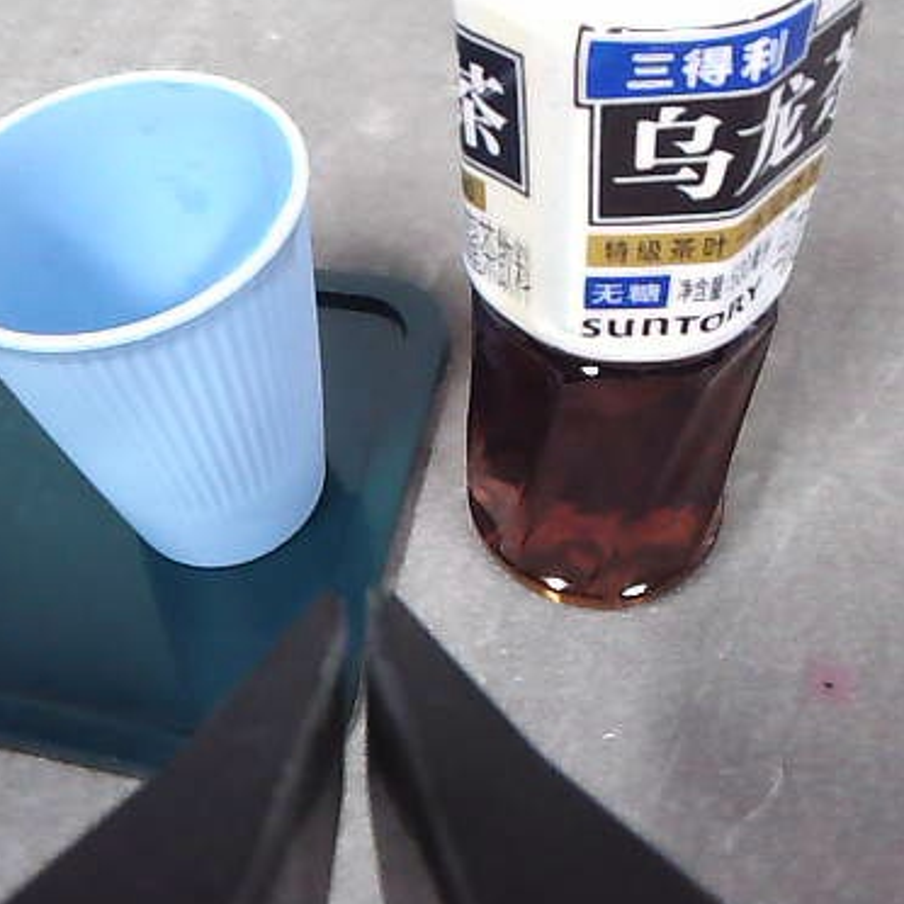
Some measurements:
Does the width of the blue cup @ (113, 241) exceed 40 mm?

Yes

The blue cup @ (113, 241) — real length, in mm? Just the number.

110

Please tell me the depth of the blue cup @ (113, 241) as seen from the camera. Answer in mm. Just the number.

281

